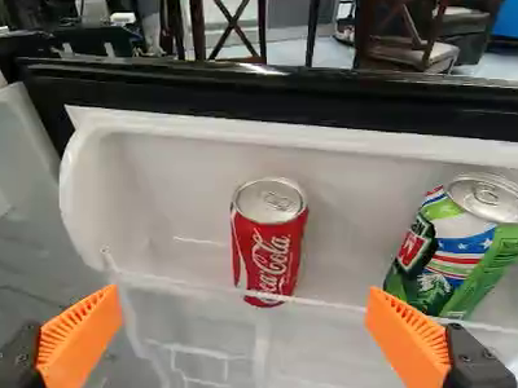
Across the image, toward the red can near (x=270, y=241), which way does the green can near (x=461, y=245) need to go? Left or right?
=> left
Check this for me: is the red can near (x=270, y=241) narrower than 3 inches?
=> Yes.
